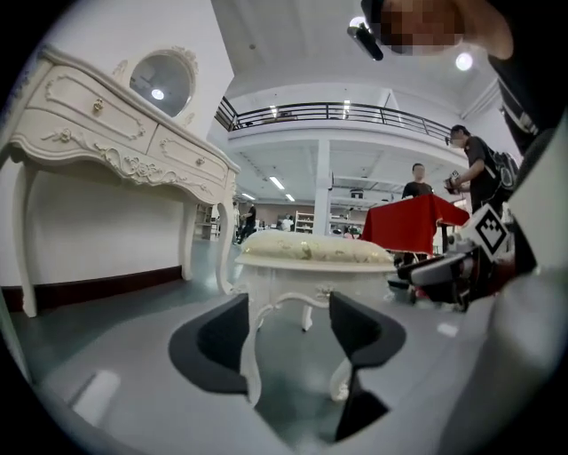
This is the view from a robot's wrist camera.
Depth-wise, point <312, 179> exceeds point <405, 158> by 2.08 m.
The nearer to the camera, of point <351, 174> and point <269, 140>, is point <269, 140>.
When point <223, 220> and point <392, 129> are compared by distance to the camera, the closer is point <223, 220>.
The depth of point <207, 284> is 0.80 m.
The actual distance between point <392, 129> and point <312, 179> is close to 2.87 m.
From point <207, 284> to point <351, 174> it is 4.72 m.
